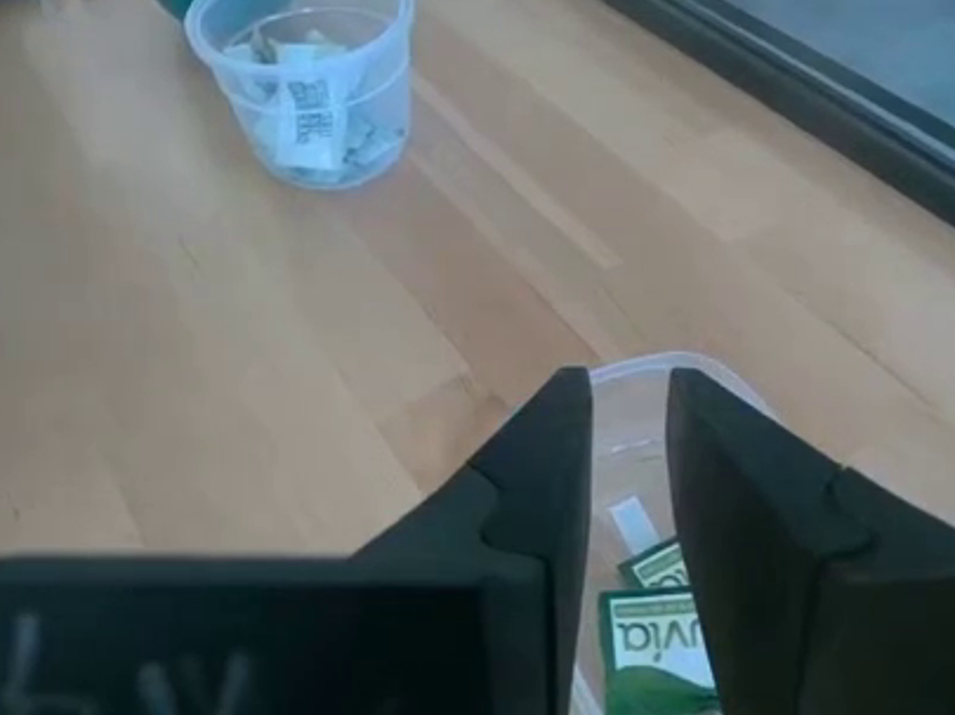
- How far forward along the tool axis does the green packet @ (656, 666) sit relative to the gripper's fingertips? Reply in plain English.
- 3.3 inches along the approach axis.
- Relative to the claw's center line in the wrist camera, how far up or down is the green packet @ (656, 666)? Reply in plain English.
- Target offset 5.4 inches down.
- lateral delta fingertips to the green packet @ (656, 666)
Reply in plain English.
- It comes to 0.8 inches right.
